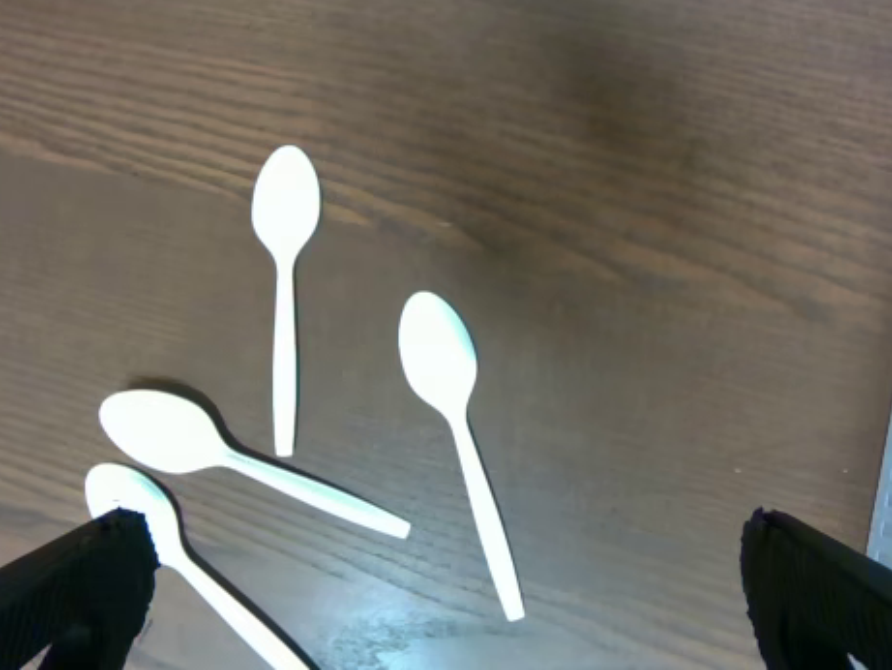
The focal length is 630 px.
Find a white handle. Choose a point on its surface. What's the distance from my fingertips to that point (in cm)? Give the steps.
Where the fingertips would meet: pixel (434, 545), depth ≈ 9.5 cm
White handle: pixel (484, 508), depth ≈ 31.5 cm
Ahead = object depth − fingertip depth = 31.5 − 9.5 = 22.0 cm
Right of the fingertips ≈ 2.3 cm
Down from the fingertips ≈ 5.9 cm
Distance = √(ahead² + right² + down²) = √(22.0² + 2.3² + 5.9²) = 22.9 cm
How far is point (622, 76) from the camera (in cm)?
34.4
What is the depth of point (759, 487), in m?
0.308
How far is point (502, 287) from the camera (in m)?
0.331
